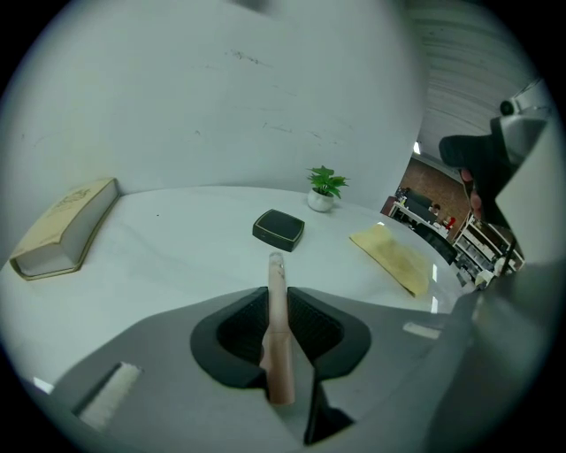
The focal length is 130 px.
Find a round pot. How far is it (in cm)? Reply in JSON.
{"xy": [321, 203], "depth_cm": 28.6}
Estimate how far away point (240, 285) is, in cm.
12.5
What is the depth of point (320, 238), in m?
0.22
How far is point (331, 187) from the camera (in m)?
0.27
